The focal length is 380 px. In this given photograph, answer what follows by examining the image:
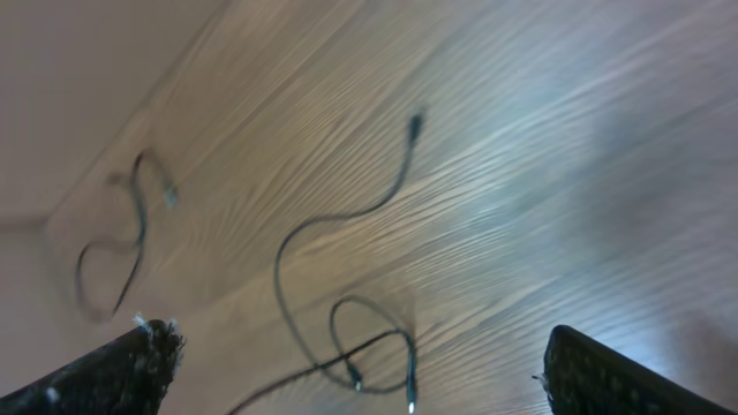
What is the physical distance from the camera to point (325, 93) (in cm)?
49.0

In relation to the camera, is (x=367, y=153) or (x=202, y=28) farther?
(x=202, y=28)

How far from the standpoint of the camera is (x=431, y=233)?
0.447 meters

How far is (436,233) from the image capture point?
445 mm

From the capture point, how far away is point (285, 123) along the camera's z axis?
52.6cm

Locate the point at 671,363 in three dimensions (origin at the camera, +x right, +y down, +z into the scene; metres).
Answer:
(0.293, 0.151, 0.355)

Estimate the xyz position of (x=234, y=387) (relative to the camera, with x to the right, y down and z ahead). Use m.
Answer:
(-0.228, 0.317, 0.647)

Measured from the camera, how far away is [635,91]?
0.340 m

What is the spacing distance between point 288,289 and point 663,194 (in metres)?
0.468

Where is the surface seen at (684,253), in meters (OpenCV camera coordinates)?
(0.292, 0.043, 0.339)

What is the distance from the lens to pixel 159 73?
0.628m

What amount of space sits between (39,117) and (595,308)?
821mm

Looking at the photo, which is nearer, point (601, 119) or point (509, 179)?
point (601, 119)

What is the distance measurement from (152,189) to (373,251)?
1.488 feet

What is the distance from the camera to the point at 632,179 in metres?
0.350

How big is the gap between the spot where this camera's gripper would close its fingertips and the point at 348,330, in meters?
0.448

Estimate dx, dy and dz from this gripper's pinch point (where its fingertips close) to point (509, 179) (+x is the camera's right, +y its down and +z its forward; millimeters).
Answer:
(154, -63, 306)

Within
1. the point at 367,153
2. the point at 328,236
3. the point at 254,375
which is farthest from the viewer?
the point at 254,375

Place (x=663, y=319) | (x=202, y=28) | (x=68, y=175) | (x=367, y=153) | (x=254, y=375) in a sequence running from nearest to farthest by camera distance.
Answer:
(x=663, y=319) < (x=367, y=153) < (x=202, y=28) < (x=254, y=375) < (x=68, y=175)

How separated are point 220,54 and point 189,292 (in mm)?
410

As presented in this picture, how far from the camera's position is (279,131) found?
20.98 inches

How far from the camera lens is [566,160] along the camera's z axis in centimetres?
37.3

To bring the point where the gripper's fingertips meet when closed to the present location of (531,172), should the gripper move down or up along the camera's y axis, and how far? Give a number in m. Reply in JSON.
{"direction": "up", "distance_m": 0.070}

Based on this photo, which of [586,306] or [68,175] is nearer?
[586,306]

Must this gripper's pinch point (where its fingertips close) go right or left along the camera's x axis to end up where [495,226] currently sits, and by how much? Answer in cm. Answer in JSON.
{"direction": "right", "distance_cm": 14.4}

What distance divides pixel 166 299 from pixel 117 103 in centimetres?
36.5

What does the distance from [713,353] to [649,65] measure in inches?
10.58
